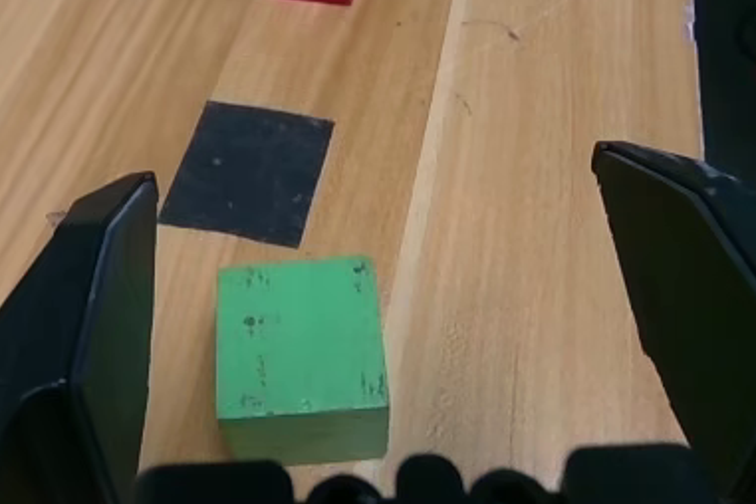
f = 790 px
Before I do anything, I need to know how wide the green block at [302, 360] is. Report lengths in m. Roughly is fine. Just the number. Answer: 0.04
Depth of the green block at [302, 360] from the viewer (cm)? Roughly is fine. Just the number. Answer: 19
